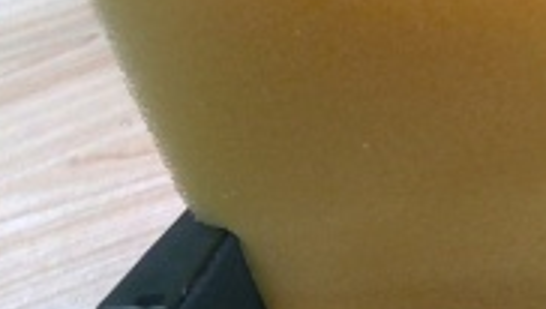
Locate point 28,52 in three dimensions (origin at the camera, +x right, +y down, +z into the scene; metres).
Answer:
(-0.090, -0.038, 0.270)

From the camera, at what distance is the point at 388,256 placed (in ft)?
0.23

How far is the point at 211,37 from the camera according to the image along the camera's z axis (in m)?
0.05

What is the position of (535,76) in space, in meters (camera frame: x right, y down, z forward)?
(0.019, -0.006, 0.046)

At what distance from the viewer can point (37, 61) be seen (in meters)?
0.27

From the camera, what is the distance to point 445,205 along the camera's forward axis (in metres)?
0.06

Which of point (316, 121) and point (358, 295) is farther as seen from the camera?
point (358, 295)

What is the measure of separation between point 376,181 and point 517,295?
0.02 meters

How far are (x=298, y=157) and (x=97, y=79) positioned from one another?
0.21m

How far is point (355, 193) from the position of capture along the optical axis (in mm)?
63

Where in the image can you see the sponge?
(514,94)

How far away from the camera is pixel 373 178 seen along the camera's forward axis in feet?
0.20

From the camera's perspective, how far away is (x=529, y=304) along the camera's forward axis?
0.232 feet

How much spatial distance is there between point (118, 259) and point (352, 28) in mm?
175

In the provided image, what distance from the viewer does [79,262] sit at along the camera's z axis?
0.21 meters

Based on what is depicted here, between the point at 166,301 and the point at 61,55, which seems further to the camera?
the point at 61,55

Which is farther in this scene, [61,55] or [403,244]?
[61,55]
